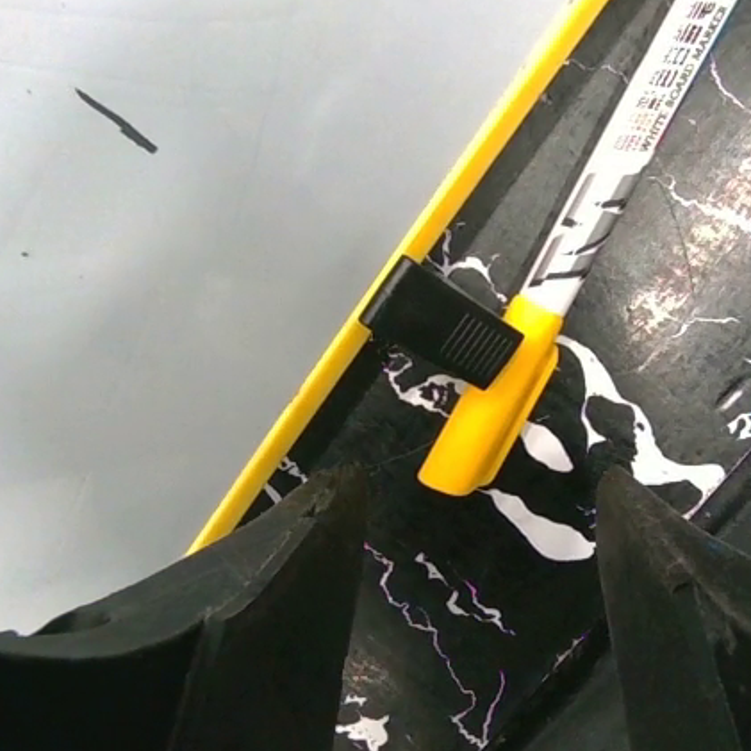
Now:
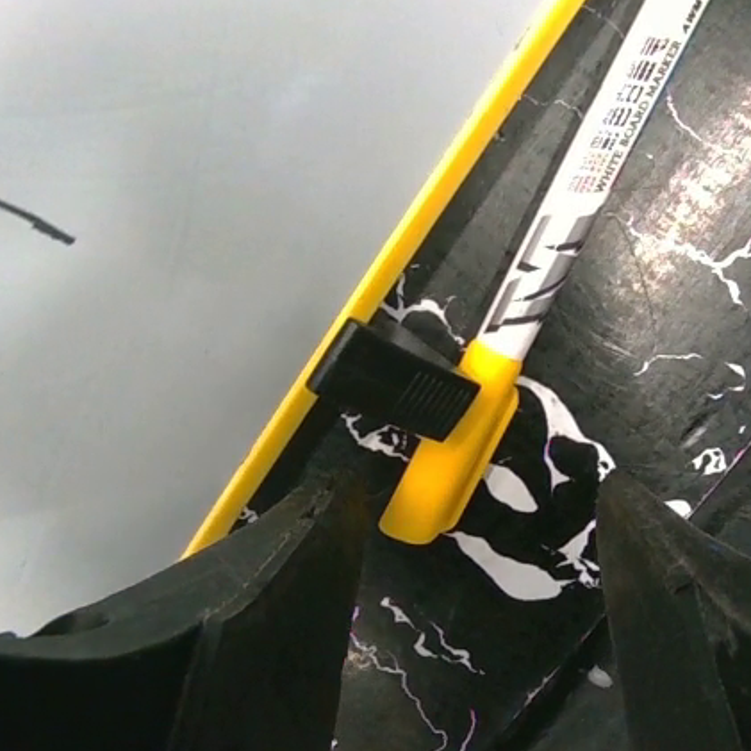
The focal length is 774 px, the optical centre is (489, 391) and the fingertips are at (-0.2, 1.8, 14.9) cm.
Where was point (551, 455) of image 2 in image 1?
[588, 415]
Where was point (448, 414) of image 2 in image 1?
[492, 361]
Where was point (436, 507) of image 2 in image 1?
[474, 460]
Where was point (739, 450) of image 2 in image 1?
out of view
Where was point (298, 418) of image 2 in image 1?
[347, 360]
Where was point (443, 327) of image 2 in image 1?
[486, 284]
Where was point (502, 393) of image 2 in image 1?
[543, 348]
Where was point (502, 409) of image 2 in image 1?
[542, 364]
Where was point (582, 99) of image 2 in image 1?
[628, 64]
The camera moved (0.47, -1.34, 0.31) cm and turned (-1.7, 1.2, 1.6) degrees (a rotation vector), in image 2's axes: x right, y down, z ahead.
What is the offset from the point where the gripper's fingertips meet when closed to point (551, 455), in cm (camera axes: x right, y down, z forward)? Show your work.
In image 1: (588, 415)
Lens distortion: small
With the camera's turn undone = (588, 415) rotated by (1.7, -1.2, -1.6) degrees = (572, 389)
Parallax in y = 389 - 455 = -66 px
Pixels from centre = 389 - 391 = -2 px
Depth = (focal length * move down - pixels from centre * move ahead) / parallax = (774 * (-1.34) - (-2) * 0.31) / (-66) = (-1037.16 - (-0.62)) / (-66) = -1036.54 / (-66) = 15.7 cm
Right of the camera = (x - centre x) * depth / focal length = (551 - 489) * 15.7 / 774 = 1.3 cm
Down from the camera = (y - centre y) * depth / focal length = (455 - 391) * 15.7 / 774 = 1.3 cm
Offset = (right, down, depth) - fingertips = (1.3, 1.3, 15.7) - (-0.2, 1.8, 14.9) = (1.5, -0.5, 0.8) cm
Between the fingers? maybe
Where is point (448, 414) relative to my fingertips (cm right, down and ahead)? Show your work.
In image 1: (492, 361)
Lens distortion: small
With the camera's turn undone = (492, 361) rotated by (1.7, -1.2, -1.6) degrees = (475, 338)
Parallax in y = 338 - 414 = -76 px
Pixels from centre = 338 - 391 = -53 px
Depth = (focal length * move down - pixels from centre * move ahead) / parallax = (774 * (-1.34) - (-53) * 0.31) / (-76) = (-1037.16 - (-16.43)) / (-76) = -1020.73 / (-76) = 13.4 cm
Right of the camera = (x - centre x) * depth / focal length = (448 - 489) * 13.4 / 774 = -0.7 cm
Down from the camera = (y - centre y) * depth / focal length = (414 - 391) * 13.4 / 774 = 0.4 cm
Offset = (right, down, depth) - fingertips = (-0.7, 0.4, 13.4) - (-0.2, 1.8, 14.9) = (-0.5, -1.4, -1.5) cm
Between the fingers? no
